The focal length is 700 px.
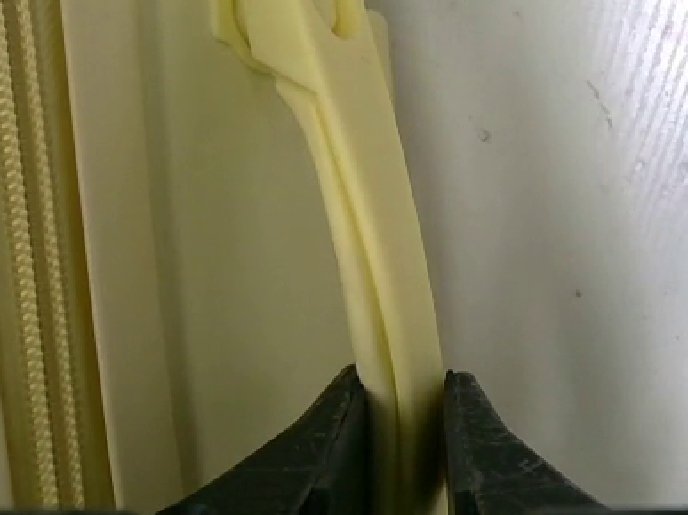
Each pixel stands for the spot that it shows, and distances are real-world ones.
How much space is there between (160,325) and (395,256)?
0.143ft

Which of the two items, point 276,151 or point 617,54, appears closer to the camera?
point 276,151

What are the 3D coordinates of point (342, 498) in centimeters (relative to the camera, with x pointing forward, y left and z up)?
(8.7, 0.0, -3.1)

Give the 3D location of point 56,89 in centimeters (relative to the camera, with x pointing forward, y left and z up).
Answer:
(11.8, 4.5, 2.6)

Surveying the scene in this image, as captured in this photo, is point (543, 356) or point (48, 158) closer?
point (48, 158)

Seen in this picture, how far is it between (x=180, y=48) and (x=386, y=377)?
70 millimetres

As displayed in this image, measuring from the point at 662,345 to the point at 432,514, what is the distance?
7.3 cm

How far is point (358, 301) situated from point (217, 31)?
56mm

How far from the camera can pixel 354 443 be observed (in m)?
0.100

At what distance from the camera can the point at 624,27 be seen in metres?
0.163

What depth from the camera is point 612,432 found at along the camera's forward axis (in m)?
0.170

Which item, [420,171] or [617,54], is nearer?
[617,54]

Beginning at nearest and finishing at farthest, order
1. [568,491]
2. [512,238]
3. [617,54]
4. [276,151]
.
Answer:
[568,491]
[276,151]
[617,54]
[512,238]

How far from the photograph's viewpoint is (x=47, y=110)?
11.7 cm

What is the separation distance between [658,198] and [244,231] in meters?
0.097

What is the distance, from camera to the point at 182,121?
133mm

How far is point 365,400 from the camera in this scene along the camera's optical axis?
0.408 ft

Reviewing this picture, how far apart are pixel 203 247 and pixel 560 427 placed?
10.7cm

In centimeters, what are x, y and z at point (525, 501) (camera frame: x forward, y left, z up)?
(7.5, -2.0, -2.8)

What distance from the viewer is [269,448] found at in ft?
0.328

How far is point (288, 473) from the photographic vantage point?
90mm

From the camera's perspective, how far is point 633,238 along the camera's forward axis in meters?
0.164

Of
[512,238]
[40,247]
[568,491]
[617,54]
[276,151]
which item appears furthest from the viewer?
[512,238]
